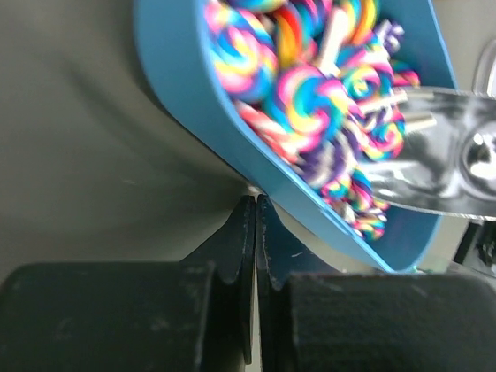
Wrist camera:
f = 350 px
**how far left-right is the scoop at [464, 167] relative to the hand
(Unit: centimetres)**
right by 10.5

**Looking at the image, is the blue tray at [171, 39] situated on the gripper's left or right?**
left

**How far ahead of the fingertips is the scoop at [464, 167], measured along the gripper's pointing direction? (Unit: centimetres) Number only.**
2.8

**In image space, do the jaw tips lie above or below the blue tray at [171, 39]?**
below

